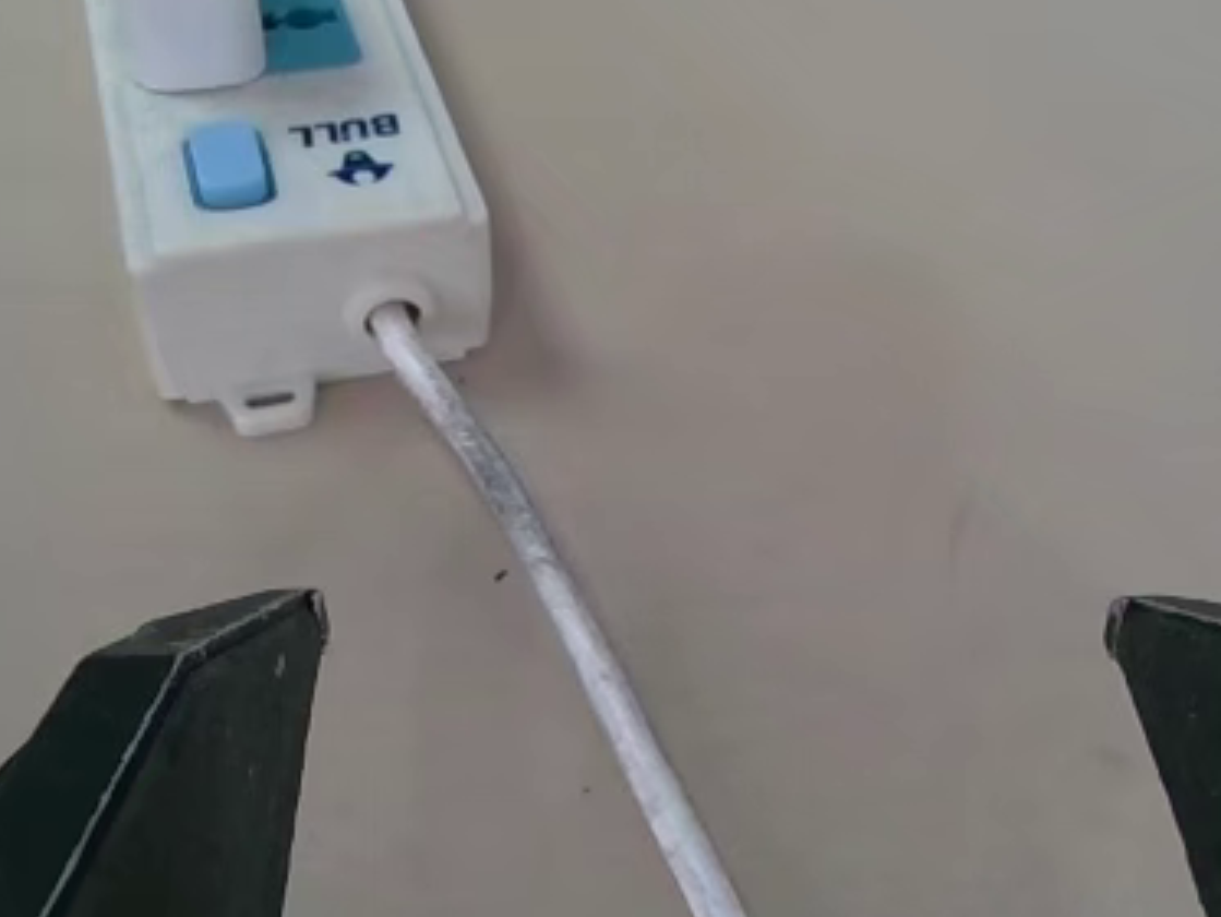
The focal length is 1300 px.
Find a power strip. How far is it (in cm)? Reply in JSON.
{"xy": [296, 198], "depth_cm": 20.2}
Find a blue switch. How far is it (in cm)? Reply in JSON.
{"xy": [224, 155], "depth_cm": 20.1}
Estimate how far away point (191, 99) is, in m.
0.214
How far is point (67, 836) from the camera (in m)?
0.063
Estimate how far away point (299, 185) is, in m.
0.204
